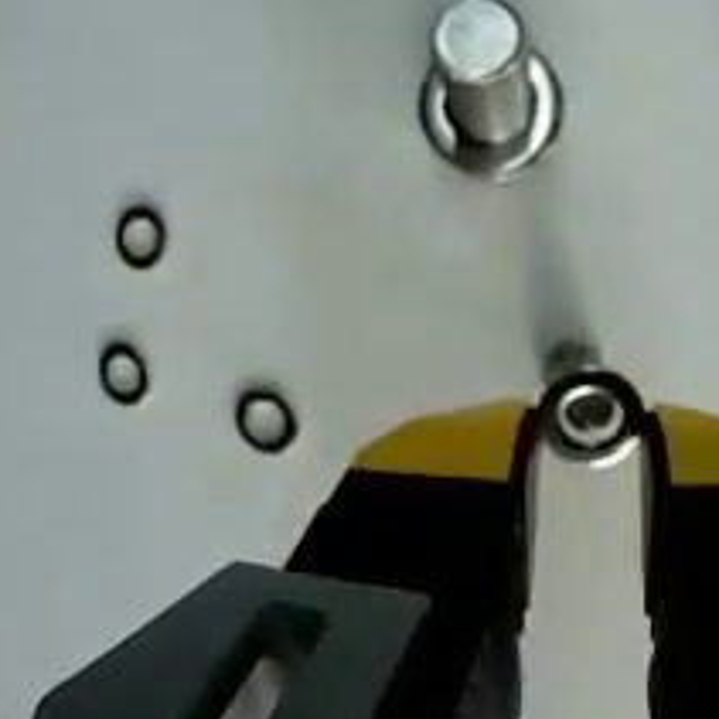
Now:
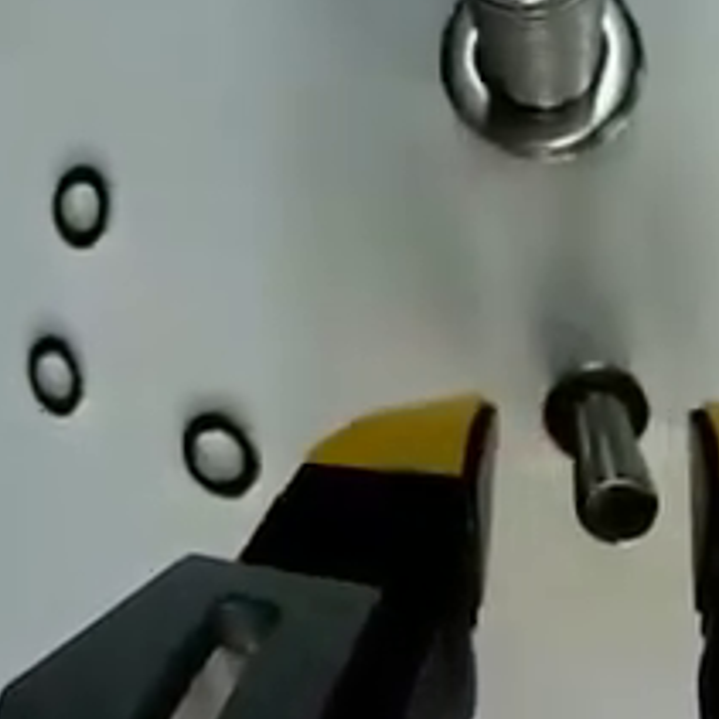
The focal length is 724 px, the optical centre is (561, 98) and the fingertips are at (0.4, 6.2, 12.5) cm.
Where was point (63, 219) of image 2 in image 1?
[124, 248]
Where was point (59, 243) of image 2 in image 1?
[122, 267]
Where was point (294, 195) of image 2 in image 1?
[312, 217]
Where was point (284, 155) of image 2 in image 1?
[301, 186]
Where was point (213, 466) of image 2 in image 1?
[261, 431]
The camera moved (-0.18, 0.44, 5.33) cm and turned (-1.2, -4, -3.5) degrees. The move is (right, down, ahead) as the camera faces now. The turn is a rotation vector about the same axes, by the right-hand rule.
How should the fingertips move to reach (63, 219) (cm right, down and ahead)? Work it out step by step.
Same point in image 1: (124, 248)
Lens distortion: too large to triangulate
Estimated depth ≈ 14.1 cm
Right of the camera ≈ -11.9 cm
Down from the camera ≈ 2.9 cm
From the fingertips = (right, down, depth) - fingertips = (-11.9, 2.9, 14.1) - (0.4, 6.2, 12.5) = (-12.3, -3.3, 1.6) cm
Between the fingers? no
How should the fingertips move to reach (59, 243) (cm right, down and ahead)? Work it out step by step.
Same point in image 1: (122, 267)
Lens distortion: too large to triangulate
Estimated depth ≈ 13.9 cm
Right of the camera ≈ -11.9 cm
Down from the camera ≈ 3.4 cm
From the fingertips = (right, down, depth) - fingertips = (-11.9, 3.4, 13.9) - (0.4, 6.2, 12.5) = (-12.3, -2.8, 1.4) cm
Between the fingers? no
